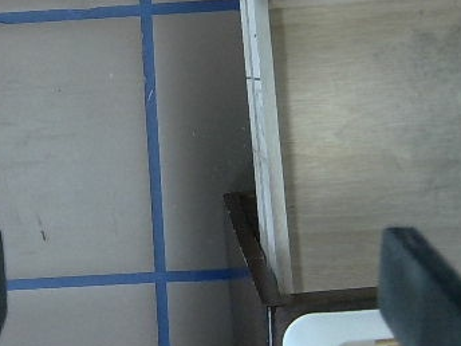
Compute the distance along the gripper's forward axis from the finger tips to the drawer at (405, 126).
0.257 meters
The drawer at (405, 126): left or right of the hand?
right
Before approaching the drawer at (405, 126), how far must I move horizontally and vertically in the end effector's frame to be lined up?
right 0.154 meters; down 0.043 meters
